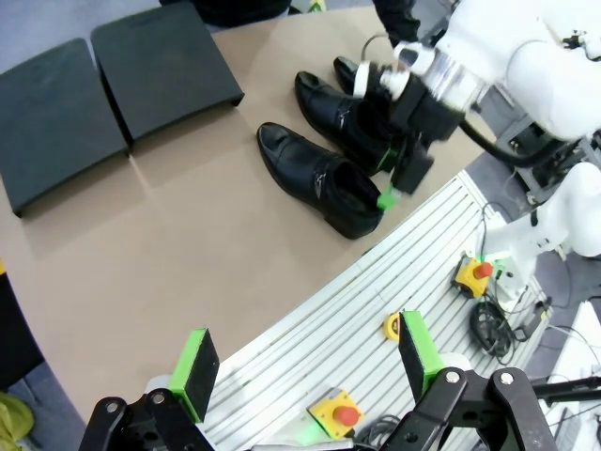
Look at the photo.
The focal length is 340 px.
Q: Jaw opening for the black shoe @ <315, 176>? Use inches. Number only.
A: 3.8
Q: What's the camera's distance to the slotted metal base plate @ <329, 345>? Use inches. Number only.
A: 26.4
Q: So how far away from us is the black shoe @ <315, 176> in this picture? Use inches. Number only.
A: 21.7
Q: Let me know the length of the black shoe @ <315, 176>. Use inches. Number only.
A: 10.7
